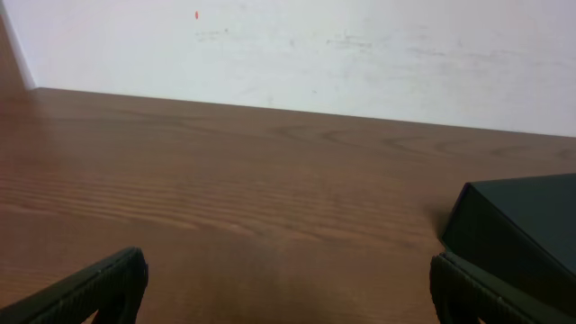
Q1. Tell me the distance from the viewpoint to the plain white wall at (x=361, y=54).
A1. About 54.7 cm from the camera.

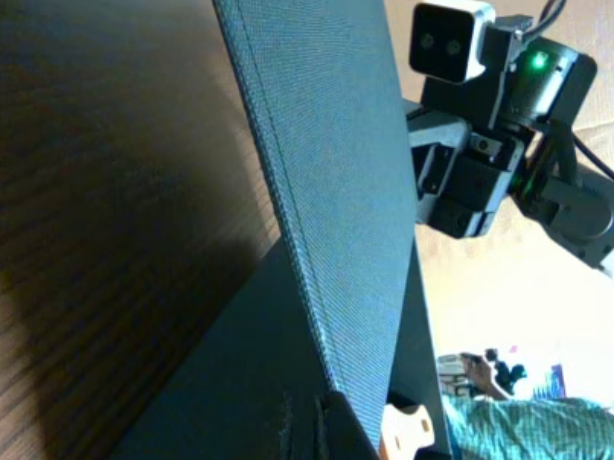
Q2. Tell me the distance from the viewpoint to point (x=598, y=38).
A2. About 80.4 cm from the camera.

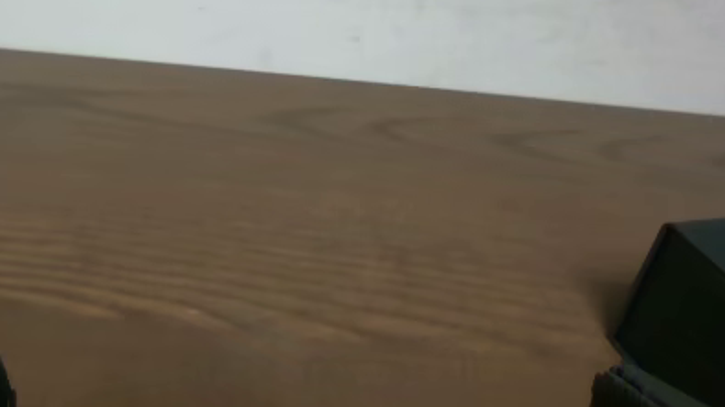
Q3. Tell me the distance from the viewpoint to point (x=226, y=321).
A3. About 32.2 cm from the camera.

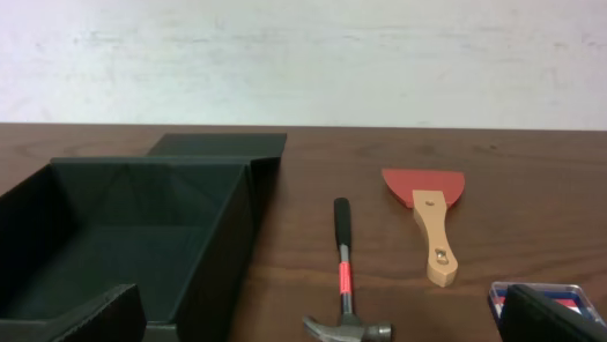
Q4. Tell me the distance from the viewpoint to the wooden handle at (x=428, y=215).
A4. About 37.0 cm from the camera.

